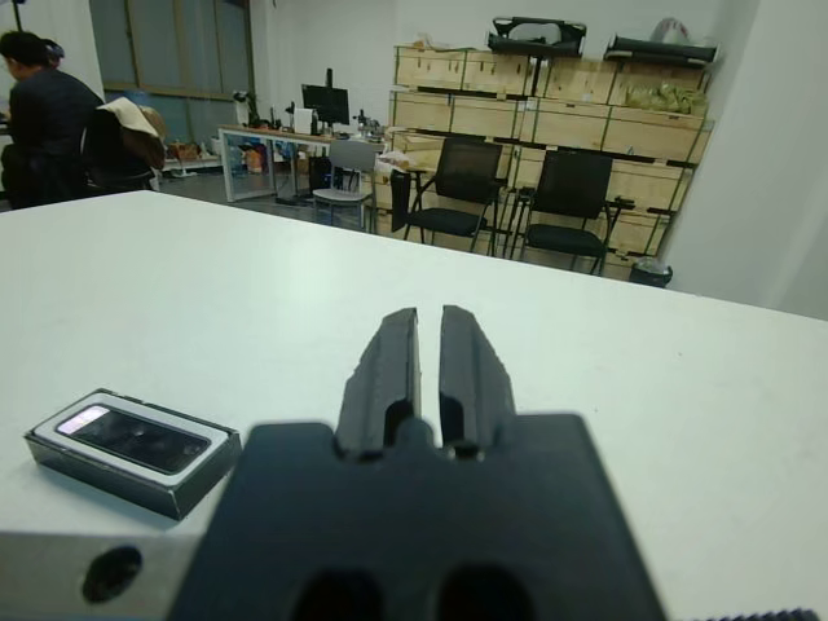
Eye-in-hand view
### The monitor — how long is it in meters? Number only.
0.45

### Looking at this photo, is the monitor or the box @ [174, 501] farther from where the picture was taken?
monitor

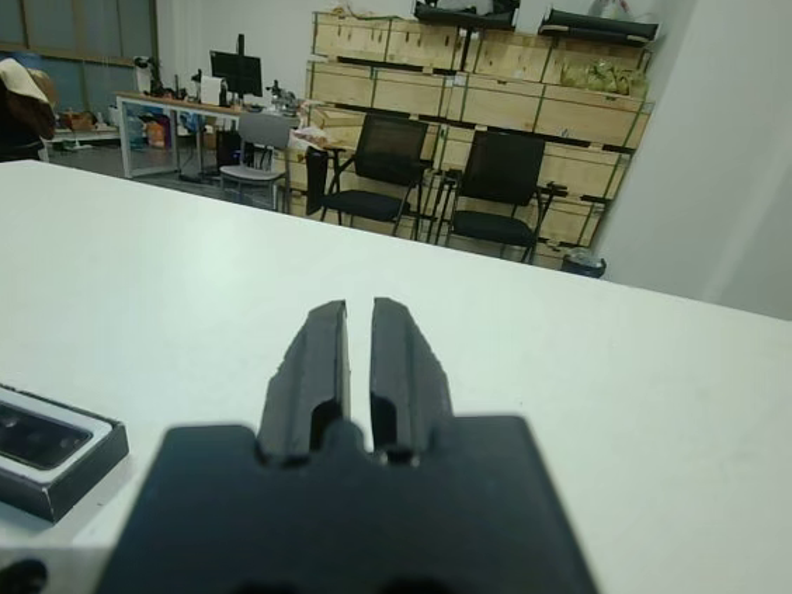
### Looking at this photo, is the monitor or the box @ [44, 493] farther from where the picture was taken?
monitor

